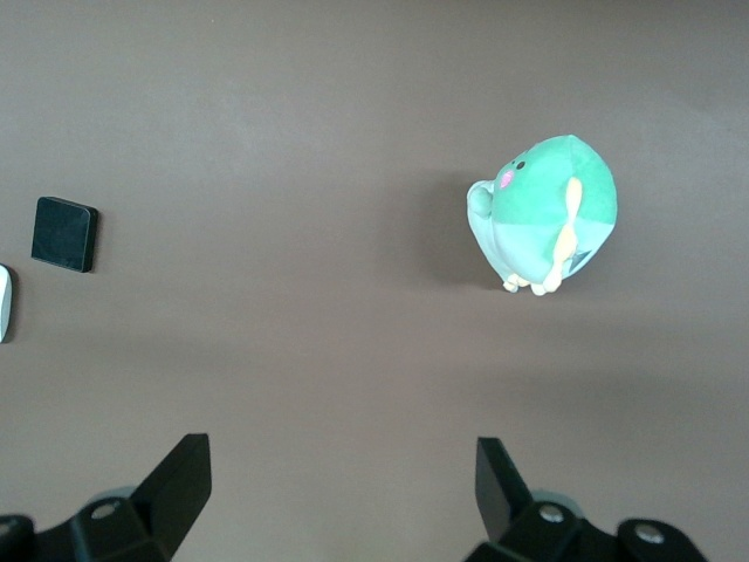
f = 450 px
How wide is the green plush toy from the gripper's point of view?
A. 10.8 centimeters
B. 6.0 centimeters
A. 10.8 centimeters

